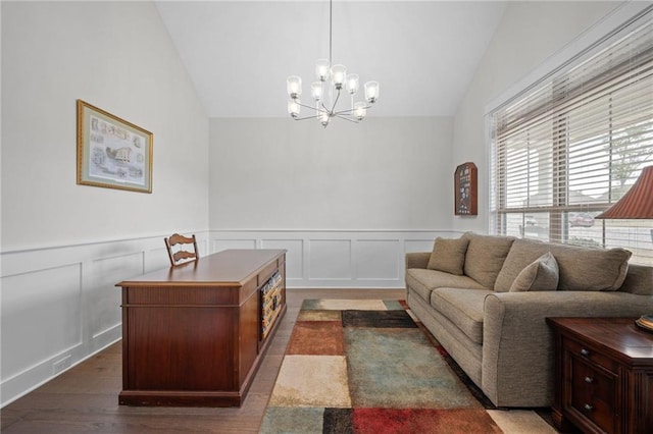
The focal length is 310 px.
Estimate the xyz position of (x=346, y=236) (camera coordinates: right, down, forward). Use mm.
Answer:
(304, 304, 4680)

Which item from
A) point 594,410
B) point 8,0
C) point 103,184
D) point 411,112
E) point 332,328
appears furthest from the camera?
point 411,112

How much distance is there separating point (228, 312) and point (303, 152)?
326 centimetres

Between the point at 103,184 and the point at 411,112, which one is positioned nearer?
the point at 103,184

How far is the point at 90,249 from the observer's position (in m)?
2.45

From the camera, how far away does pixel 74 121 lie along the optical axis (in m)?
2.30

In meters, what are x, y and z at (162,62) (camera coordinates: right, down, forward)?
(-1.84, -1.73, 3.44)

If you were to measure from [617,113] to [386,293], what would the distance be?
315cm

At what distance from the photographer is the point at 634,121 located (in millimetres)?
1957

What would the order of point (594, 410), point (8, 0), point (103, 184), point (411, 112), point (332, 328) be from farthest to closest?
point (411, 112)
point (332, 328)
point (103, 184)
point (8, 0)
point (594, 410)

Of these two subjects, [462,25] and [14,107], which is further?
[462,25]

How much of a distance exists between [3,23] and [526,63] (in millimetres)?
4019

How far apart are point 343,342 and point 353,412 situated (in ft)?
3.05

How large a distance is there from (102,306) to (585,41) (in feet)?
14.3

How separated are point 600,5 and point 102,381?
4339 mm

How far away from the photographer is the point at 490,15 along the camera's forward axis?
336 cm

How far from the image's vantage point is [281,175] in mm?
4699

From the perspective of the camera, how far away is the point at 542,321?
67.7 inches

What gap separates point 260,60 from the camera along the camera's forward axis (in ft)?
12.8

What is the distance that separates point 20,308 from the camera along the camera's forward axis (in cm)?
194

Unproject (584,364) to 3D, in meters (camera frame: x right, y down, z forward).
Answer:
(1.25, 0.72, 1.49)

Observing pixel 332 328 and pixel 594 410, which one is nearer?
pixel 594 410

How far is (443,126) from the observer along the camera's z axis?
184 inches
